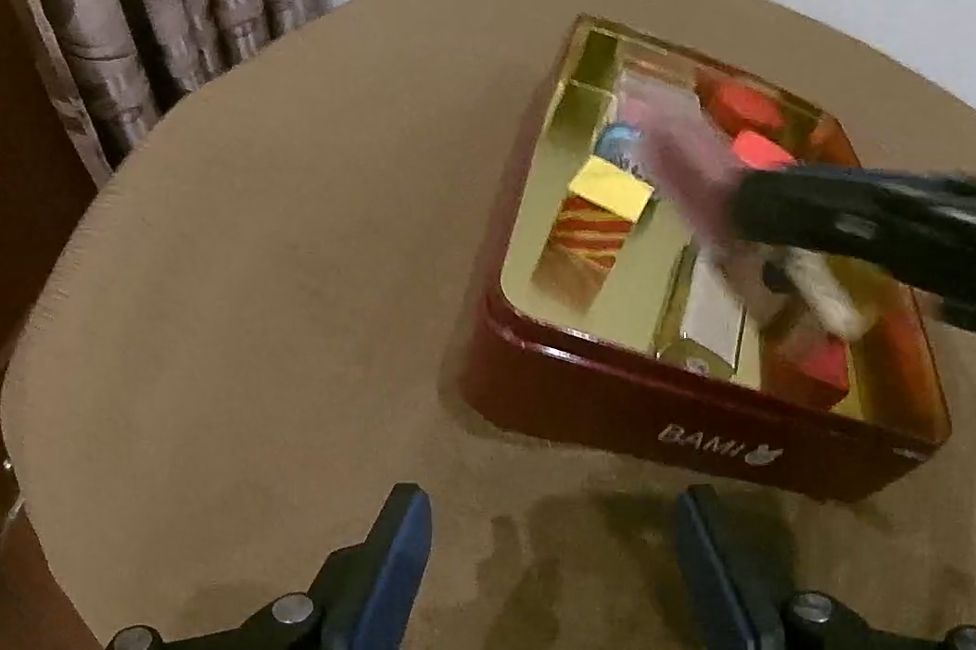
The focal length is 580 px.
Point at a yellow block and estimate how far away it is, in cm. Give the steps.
Position in the image: (602, 181)
Opposite edges: (579, 171), (645, 205)
Span in pixels = √((645 - 579)² + (205 - 171)²) = 74 px
Real span ≈ 3.0 cm
Depth = focal length × real span / span in pixels = 580 × 3.0 / 74 = 23.5 cm
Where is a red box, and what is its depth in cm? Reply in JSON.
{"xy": [550, 372], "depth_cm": 16.3}
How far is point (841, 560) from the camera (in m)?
0.21
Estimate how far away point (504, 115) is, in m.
0.30
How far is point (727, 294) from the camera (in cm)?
22.7
